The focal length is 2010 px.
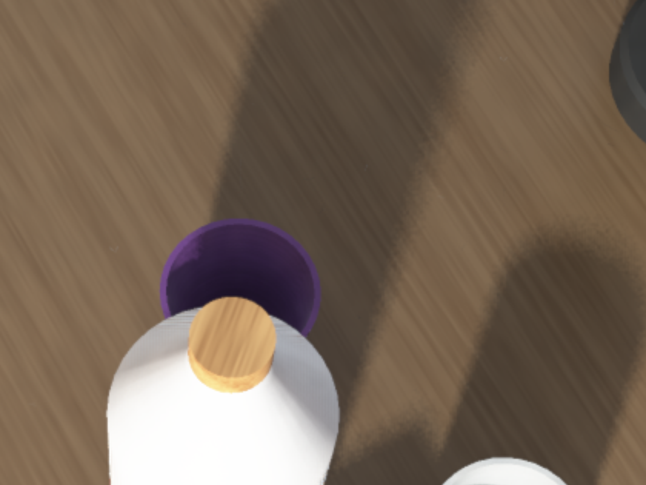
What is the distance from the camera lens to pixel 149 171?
1.065 m

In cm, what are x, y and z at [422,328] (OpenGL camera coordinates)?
(5.1, -4.5, -104.1)

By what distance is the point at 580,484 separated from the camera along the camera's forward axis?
1.013m

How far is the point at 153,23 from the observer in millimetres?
1101

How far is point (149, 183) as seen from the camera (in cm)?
106.2

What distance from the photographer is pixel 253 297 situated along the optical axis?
1.016 meters

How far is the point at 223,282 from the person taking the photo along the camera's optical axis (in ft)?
3.293

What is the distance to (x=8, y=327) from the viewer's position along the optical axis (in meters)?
1.023

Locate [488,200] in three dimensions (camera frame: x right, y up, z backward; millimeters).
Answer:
(88, 22, -1074)

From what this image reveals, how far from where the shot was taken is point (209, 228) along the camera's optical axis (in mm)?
957
